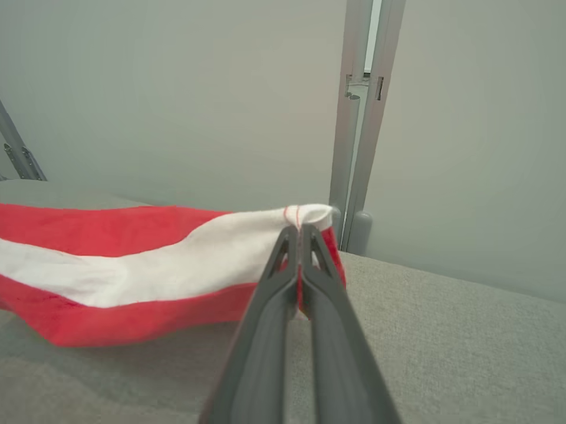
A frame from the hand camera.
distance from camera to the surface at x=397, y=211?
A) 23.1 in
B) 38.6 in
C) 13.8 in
A
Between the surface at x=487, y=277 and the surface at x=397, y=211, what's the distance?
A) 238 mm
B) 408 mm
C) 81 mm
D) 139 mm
A
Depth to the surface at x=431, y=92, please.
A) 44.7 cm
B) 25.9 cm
A
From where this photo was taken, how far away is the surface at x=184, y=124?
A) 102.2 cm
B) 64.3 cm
B
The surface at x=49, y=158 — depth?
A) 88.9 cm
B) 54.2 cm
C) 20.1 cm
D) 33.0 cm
A
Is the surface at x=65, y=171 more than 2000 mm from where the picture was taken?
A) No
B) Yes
A
